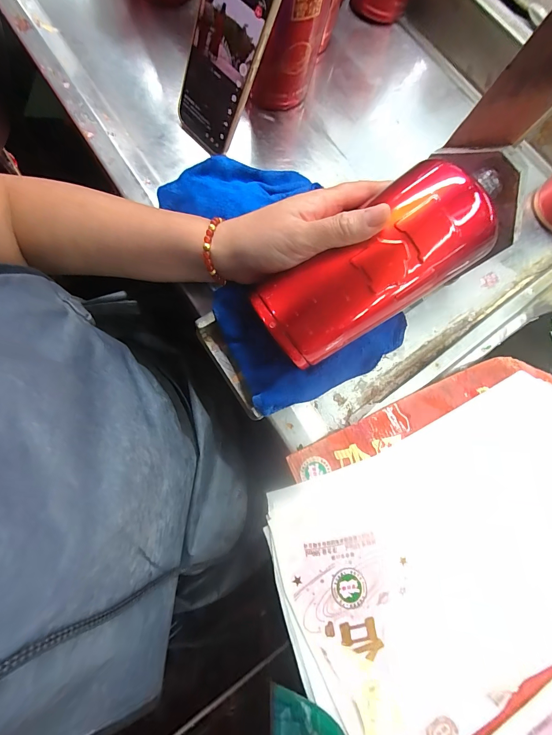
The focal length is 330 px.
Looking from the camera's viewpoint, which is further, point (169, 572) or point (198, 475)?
point (198, 475)

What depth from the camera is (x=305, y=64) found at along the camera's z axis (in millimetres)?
310

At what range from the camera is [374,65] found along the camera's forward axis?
0.389 m

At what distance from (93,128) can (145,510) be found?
0.381m

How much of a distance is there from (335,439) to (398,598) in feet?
0.428

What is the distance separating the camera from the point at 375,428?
12.66 inches

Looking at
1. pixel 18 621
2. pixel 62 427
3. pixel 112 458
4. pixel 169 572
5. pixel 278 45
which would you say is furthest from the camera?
pixel 278 45

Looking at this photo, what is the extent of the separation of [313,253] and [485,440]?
24.5cm

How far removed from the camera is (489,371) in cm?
34.1

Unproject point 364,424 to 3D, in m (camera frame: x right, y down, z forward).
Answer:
(0.080, 0.049, 0.322)

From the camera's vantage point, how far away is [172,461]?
0.272 m

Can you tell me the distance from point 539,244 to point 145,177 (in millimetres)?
433

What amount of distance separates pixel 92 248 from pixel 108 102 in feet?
0.676

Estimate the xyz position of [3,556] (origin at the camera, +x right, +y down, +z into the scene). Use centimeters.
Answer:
(-12.3, 8.3, 15.0)

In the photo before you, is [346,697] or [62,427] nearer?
[62,427]

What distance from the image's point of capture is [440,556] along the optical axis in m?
0.313

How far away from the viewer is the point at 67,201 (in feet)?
0.880

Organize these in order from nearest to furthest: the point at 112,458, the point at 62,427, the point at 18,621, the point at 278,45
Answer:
the point at 18,621 < the point at 62,427 < the point at 112,458 < the point at 278,45

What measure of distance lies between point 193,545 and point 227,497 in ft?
0.180

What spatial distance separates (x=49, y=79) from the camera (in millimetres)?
316

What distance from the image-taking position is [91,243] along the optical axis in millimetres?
272

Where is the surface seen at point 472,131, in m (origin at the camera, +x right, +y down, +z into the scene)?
(0.147, -0.180, 0.243)

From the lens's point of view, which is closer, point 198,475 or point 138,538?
point 138,538
